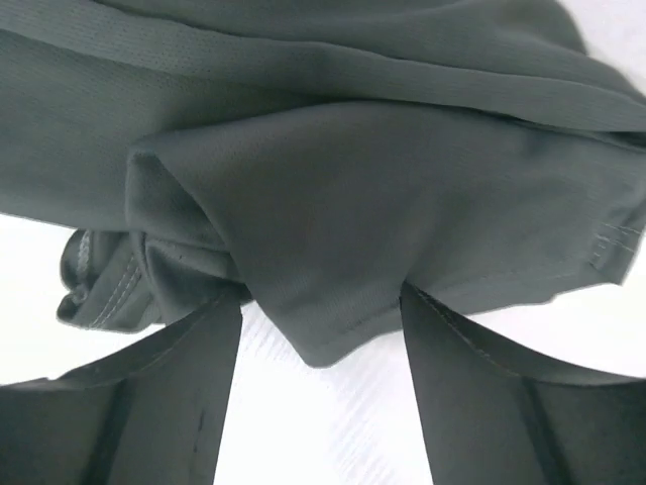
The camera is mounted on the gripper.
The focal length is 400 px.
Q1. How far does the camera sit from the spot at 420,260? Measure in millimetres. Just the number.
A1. 139

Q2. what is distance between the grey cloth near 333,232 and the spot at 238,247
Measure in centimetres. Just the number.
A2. 3

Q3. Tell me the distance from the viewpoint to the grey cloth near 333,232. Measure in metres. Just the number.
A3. 0.13

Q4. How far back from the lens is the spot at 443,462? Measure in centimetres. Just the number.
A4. 10

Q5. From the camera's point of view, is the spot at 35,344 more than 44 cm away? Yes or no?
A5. no

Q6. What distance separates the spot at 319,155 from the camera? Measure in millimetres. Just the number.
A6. 118

